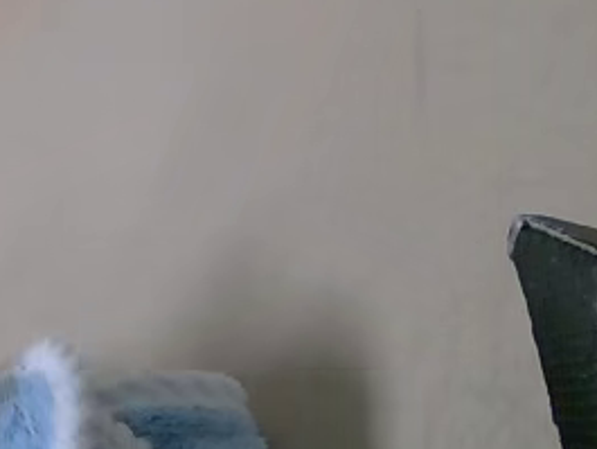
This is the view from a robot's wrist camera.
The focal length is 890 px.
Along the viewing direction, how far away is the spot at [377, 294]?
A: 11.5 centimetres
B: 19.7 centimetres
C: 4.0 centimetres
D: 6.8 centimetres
B: 19.7 centimetres
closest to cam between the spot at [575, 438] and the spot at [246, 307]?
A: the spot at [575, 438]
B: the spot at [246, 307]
A: the spot at [575, 438]
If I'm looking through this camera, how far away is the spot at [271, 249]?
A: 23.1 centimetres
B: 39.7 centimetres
A: 23.1 centimetres
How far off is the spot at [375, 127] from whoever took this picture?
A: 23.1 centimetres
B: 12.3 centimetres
A: 23.1 centimetres
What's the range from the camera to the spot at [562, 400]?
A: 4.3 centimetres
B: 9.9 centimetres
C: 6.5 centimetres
B: 9.9 centimetres
